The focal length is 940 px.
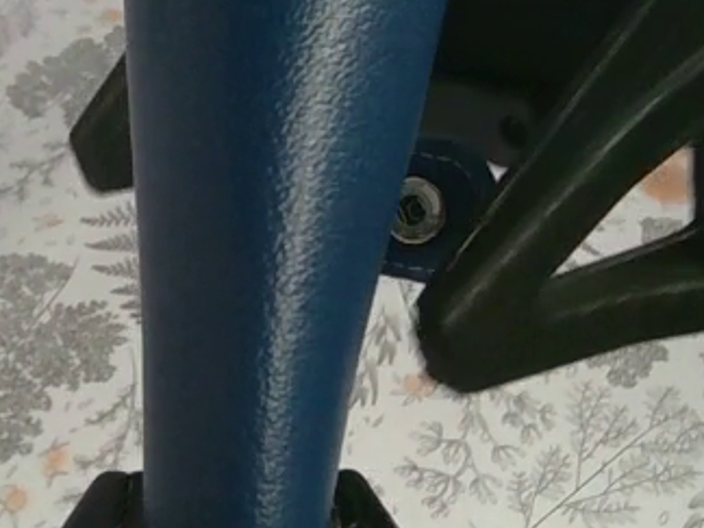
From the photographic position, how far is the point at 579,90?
5.00 inches

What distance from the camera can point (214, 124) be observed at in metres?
0.07

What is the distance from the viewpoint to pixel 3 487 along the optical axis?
0.47 metres

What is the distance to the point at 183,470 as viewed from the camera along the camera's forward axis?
0.07 meters

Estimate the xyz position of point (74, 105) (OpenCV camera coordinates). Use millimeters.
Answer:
(-193, -110, 630)

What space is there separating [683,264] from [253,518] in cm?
9.7

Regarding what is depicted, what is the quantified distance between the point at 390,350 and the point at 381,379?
20 mm

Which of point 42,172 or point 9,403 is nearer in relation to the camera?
point 9,403

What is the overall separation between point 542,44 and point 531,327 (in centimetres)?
6.6

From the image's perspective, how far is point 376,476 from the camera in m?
0.51

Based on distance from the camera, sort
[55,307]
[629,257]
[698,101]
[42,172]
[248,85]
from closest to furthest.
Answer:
[248,85], [698,101], [629,257], [55,307], [42,172]

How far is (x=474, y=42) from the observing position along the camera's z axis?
183mm

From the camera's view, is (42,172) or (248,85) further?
(42,172)

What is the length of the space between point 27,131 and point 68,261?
11.5 centimetres

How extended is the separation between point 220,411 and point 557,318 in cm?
7.2

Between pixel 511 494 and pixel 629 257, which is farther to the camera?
pixel 511 494

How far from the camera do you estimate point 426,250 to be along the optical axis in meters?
0.14

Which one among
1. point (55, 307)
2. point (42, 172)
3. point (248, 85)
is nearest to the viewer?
point (248, 85)

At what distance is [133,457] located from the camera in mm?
492

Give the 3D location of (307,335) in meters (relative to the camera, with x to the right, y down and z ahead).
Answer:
(-0.004, 0.005, 0.070)

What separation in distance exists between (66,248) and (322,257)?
0.52 metres

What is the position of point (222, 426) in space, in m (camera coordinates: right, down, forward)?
(-0.010, 0.012, 0.070)

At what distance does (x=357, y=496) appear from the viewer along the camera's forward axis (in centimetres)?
8.4
